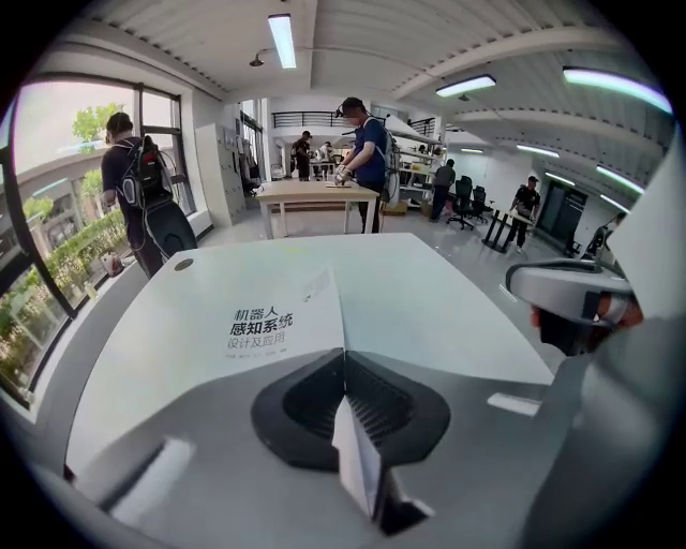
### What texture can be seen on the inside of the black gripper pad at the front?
It has rows of small ridges.

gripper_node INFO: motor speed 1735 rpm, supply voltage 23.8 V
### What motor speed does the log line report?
1735 rpm

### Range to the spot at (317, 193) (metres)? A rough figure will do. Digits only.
1.2

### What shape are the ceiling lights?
They are long, narrow bars.

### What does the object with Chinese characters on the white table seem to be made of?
It seems to be made of paper, like a book or booklet.

